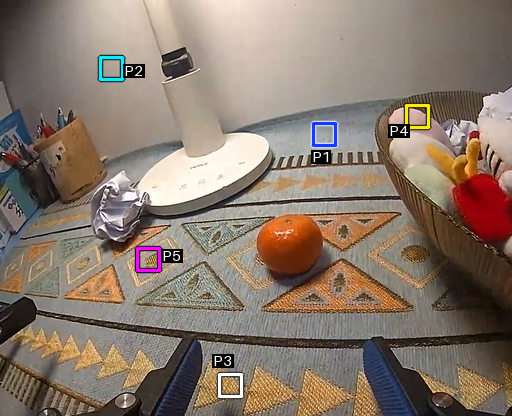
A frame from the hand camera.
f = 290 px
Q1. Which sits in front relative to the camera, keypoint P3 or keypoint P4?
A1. Keypoint P3.

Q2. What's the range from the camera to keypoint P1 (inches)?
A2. Roughly 13.8 inches.

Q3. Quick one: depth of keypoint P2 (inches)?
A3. Roughly 14.8 inches.

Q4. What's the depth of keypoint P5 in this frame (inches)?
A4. Roughly 9.3 inches.

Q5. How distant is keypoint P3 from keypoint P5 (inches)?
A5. Roughly 5.6 inches.

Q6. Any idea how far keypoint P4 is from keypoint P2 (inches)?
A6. Roughly 16.6 inches.

